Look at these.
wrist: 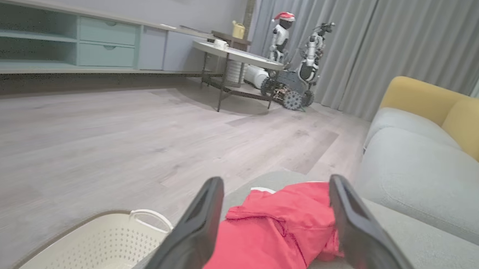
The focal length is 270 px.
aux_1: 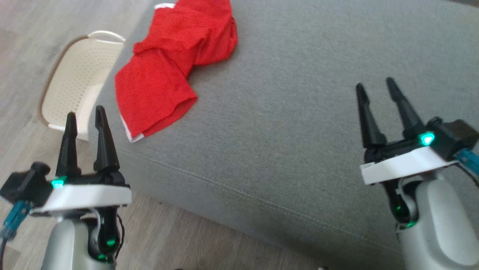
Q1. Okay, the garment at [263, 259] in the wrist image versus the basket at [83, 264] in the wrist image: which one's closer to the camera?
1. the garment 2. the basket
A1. 1.

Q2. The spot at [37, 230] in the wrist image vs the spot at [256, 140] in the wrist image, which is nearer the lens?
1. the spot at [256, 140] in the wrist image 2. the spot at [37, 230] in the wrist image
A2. 2.

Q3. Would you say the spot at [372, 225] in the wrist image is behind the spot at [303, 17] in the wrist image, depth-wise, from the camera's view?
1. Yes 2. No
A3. 2.

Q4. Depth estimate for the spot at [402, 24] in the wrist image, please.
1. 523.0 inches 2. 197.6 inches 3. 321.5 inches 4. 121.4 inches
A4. 4.

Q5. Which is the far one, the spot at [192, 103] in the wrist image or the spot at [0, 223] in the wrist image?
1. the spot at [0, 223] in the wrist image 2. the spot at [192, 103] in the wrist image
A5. 2.

